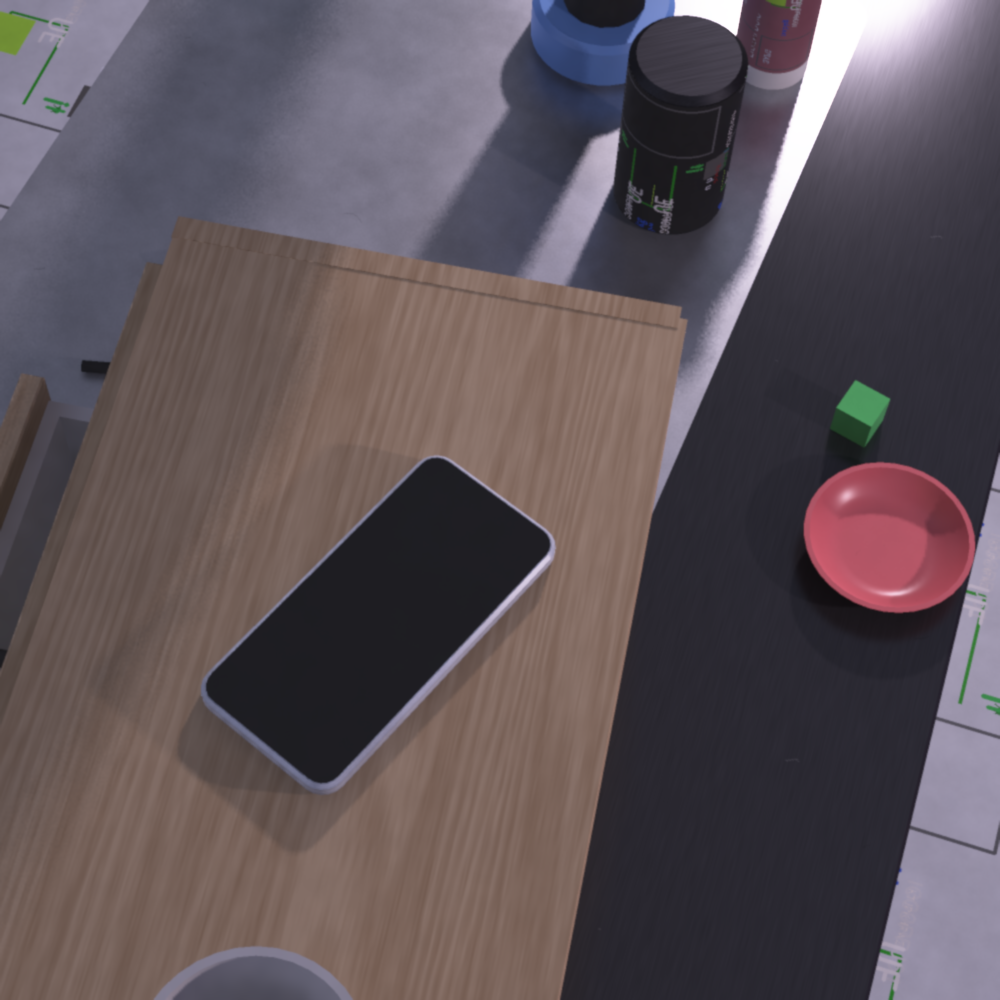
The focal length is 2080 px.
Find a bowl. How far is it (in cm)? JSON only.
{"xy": [889, 537], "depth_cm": 112.5}
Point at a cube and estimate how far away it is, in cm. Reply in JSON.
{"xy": [859, 413], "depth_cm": 114.3}
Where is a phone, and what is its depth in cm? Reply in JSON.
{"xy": [377, 624], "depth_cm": 81.4}
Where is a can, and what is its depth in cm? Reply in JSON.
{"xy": [678, 123], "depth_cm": 113.7}
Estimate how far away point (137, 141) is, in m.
1.252
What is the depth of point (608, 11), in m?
1.249
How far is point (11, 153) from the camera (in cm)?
217.1
